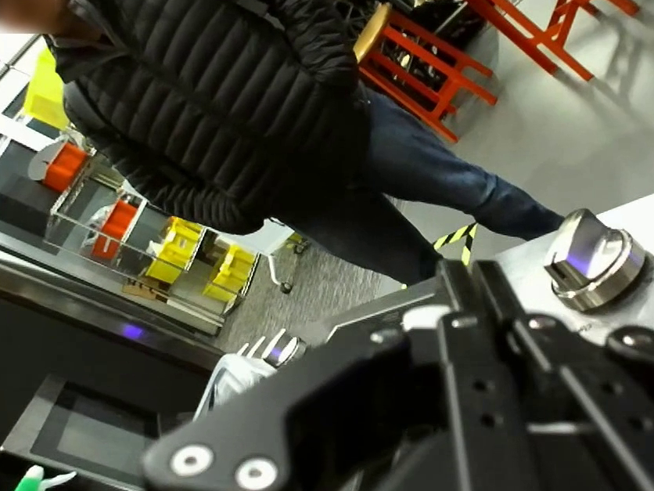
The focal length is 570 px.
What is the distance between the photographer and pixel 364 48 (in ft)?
8.431

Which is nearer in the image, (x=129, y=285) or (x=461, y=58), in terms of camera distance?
(x=461, y=58)

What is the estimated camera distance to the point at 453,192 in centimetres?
148.6

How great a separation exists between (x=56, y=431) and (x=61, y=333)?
1.671ft

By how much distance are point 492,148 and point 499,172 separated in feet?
0.669

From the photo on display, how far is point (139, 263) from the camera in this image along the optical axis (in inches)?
195.46

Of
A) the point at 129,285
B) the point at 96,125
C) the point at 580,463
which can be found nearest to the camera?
the point at 580,463

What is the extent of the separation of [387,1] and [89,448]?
2.934 m

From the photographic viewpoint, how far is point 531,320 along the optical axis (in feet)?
0.411

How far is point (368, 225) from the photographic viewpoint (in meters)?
1.423

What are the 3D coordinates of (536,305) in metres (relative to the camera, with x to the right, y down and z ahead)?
(0.132, 0.038, 0.352)

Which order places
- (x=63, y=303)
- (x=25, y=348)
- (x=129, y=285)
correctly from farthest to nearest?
1. (x=129, y=285)
2. (x=63, y=303)
3. (x=25, y=348)

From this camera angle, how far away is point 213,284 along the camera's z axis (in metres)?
5.187

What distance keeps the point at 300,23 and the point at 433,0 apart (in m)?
2.397

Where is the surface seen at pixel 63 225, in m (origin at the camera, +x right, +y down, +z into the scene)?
(-2.050, -0.154, 4.670)

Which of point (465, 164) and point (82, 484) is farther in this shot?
point (465, 164)

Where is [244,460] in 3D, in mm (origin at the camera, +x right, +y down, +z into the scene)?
(-12, 32, 87)

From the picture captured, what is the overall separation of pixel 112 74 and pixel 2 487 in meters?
0.758

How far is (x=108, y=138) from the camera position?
1266 mm

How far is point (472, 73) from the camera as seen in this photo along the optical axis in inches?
121.74

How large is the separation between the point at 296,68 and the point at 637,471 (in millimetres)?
1180

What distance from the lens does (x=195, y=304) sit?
204.98 inches

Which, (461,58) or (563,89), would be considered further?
(461,58)
